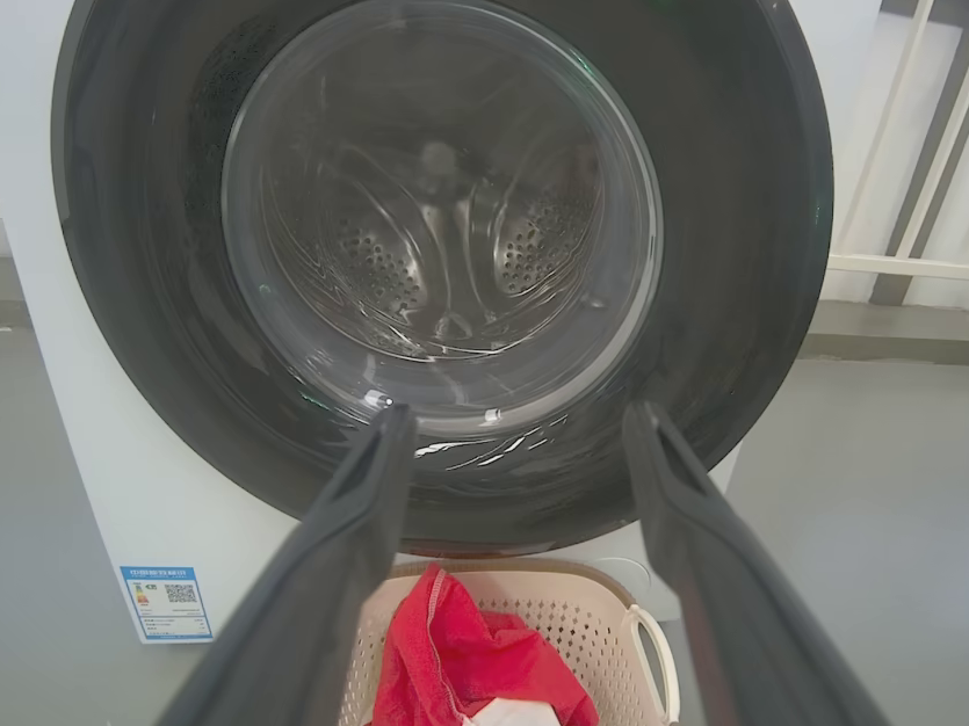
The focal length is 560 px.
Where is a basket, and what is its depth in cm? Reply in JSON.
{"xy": [572, 603], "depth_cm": 58.3}
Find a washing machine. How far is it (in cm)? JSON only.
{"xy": [412, 157], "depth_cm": 42.9}
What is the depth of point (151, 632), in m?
0.573
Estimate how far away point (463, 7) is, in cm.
35.1
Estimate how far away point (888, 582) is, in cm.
83.6
